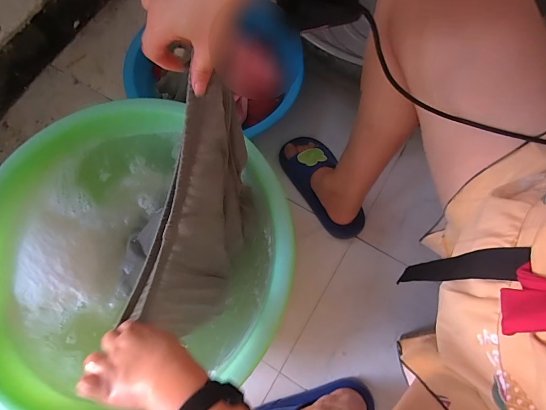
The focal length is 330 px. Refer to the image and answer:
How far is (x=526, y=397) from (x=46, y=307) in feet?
1.94

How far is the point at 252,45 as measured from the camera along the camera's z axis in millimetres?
639

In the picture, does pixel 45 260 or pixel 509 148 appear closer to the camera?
pixel 509 148

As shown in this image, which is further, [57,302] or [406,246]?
[406,246]

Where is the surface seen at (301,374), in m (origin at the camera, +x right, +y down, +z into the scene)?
(0.052, 0.314, 0.619)

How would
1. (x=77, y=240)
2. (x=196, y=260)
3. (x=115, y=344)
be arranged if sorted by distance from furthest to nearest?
(x=77, y=240), (x=196, y=260), (x=115, y=344)

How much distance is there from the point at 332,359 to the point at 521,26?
0.57 metres

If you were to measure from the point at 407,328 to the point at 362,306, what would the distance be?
0.296 ft

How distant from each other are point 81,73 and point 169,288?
692mm

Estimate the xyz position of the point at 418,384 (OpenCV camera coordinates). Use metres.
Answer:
(0.152, 0.186, 0.346)

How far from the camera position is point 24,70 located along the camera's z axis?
0.82m

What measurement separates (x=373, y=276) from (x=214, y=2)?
0.57m

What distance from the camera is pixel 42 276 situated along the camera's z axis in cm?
49.6

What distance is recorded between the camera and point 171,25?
27.4 centimetres

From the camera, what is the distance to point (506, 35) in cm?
33.6

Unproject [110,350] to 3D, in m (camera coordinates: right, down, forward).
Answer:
(-0.168, 0.150, 0.343)

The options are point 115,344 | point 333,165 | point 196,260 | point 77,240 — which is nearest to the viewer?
point 115,344

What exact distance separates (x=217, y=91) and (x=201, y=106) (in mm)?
23

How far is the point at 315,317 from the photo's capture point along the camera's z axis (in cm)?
66.4

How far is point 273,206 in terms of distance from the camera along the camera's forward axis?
0.49 meters

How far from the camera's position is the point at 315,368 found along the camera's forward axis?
0.62 meters

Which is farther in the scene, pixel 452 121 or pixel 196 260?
pixel 196 260

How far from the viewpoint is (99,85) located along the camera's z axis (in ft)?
2.71
